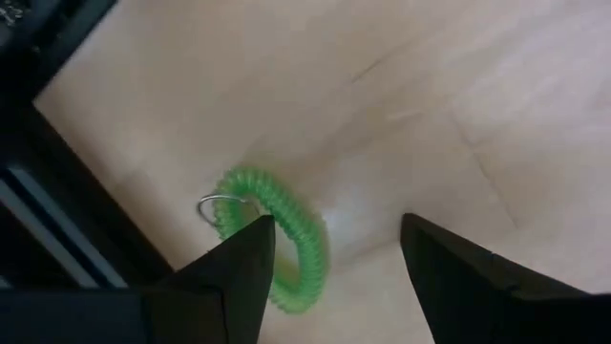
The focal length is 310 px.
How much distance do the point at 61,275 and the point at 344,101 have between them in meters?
0.131

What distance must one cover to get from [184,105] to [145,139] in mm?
21

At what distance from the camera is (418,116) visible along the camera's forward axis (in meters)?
0.087

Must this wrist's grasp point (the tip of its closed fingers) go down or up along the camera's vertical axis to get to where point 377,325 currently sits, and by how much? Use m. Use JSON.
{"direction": "down", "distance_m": 0.038}

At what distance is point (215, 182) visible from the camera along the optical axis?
107 millimetres

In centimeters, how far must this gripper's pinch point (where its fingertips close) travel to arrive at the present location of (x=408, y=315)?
4.2

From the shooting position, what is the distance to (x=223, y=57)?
93 mm

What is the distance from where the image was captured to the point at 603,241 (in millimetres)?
88

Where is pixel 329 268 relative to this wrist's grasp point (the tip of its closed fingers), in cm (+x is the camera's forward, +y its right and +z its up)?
(0.0, -0.2, -1.5)

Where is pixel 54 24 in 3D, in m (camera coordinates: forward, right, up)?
(0.095, -0.079, 0.047)

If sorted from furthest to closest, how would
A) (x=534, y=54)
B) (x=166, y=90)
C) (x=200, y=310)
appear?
(x=166, y=90)
(x=534, y=54)
(x=200, y=310)

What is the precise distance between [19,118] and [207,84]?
7.6cm

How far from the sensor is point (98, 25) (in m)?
0.097

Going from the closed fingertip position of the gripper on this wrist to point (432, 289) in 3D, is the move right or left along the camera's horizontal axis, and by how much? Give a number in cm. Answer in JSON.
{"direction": "right", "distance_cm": 2.4}

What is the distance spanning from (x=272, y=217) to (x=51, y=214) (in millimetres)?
87

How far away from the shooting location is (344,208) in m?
0.101

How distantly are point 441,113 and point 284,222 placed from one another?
0.060 m

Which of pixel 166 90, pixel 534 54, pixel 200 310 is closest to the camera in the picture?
pixel 200 310

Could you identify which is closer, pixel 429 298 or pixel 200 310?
pixel 200 310

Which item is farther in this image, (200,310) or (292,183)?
(292,183)

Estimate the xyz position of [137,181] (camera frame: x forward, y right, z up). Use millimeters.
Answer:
(114, -63, -3)

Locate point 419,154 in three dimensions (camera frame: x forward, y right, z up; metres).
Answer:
(0.091, 0.034, 0.006)

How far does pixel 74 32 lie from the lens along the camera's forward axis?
0.098 m

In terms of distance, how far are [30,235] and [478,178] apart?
163mm

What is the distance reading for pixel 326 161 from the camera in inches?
3.82

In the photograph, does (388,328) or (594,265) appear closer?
(594,265)

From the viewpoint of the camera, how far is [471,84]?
0.082 metres
